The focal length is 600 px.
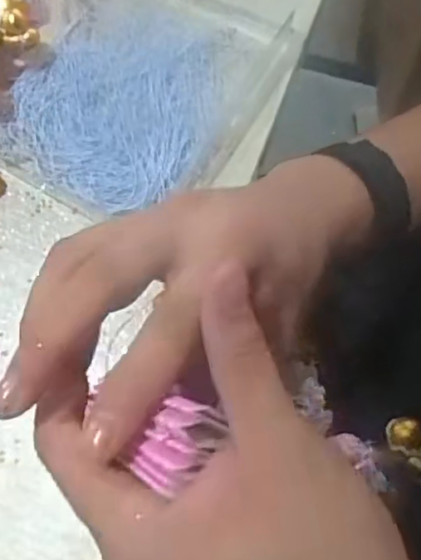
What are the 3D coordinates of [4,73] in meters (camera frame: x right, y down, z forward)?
(-0.169, -0.169, 0.462)

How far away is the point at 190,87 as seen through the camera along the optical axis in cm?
43.5

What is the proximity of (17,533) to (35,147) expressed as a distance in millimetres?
239

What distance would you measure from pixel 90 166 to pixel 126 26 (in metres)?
0.135

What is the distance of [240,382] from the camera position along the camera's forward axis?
0.207 m

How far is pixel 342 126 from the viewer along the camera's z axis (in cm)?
123.5

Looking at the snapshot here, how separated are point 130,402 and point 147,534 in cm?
3.8

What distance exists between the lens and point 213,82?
1.440 ft

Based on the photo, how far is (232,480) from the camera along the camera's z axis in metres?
0.201

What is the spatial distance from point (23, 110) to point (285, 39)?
211mm

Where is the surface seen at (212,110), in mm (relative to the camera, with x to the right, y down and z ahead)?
(2, -127, 431)

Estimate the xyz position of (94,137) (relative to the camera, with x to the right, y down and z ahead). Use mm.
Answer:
(-84, -104, 419)

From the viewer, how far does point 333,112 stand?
3.996ft

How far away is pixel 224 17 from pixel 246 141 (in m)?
0.124

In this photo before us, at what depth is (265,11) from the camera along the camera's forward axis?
47.0 cm

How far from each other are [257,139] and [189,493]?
284 mm

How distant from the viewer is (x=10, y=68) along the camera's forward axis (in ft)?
1.511

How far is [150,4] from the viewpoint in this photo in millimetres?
471
